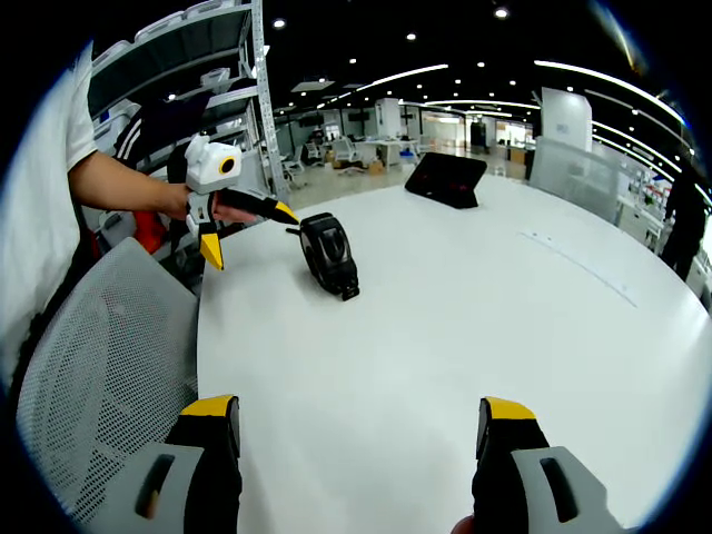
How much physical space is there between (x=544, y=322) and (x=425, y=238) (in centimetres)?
23.3

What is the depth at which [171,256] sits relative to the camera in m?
0.95

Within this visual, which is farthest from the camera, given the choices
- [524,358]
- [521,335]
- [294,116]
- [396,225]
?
[294,116]

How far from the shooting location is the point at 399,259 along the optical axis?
1.101 ft

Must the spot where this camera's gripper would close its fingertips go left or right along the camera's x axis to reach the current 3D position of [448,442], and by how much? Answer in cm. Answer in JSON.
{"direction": "right", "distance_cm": 6.2}

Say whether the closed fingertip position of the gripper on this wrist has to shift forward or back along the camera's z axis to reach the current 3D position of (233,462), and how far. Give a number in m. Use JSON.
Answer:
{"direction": "back", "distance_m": 0.063}

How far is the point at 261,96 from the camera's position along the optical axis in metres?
0.66

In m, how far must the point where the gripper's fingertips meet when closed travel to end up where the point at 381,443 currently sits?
0.06

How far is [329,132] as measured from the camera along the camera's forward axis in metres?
4.75

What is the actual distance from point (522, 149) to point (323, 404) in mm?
5936

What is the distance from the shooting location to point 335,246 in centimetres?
26.5

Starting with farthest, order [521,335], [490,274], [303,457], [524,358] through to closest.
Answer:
1. [490,274]
2. [521,335]
3. [524,358]
4. [303,457]

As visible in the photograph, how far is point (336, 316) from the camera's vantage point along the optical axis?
0.842ft

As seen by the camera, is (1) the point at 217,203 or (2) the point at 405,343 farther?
(1) the point at 217,203

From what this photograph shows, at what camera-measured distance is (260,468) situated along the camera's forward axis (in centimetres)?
12.4

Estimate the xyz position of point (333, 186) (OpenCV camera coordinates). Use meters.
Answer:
(-0.415, -1.552, 3.548)

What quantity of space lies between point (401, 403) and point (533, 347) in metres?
0.15

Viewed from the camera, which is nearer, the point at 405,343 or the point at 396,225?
the point at 405,343

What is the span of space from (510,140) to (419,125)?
2.21 m

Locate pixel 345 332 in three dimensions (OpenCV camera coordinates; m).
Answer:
(-0.014, 0.050, 0.237)

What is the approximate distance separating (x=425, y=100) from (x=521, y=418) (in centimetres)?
634.7

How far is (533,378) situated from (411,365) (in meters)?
0.12

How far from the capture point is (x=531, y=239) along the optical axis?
13.99 inches

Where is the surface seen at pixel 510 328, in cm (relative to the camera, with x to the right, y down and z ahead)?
(16.0, 4.9, 21.0)

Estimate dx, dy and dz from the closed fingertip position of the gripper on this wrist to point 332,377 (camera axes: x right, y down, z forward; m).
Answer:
(-0.028, 0.021, 0.068)

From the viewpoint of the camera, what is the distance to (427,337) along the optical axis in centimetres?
21.9
